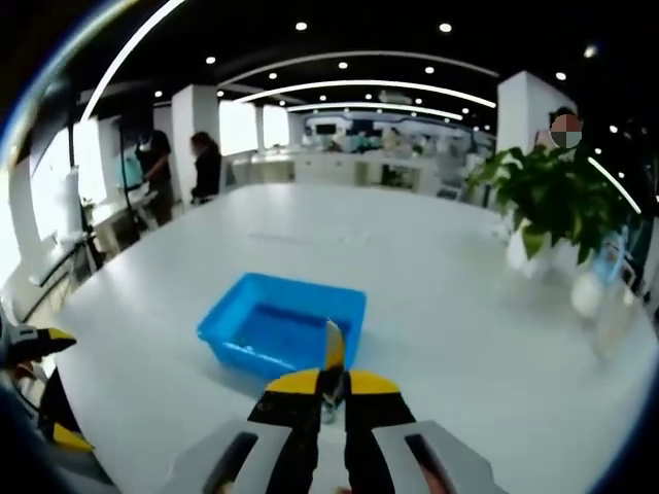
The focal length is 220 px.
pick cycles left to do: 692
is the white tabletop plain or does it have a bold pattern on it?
The tabletop is plain, with no bold pattern.

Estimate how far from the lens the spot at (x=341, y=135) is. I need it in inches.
180.8

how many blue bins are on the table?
There is one blue bin on the table.

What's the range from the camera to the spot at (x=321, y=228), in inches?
21.6

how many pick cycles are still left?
692 pick cycles

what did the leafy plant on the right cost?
Can't tell its price from a photo.

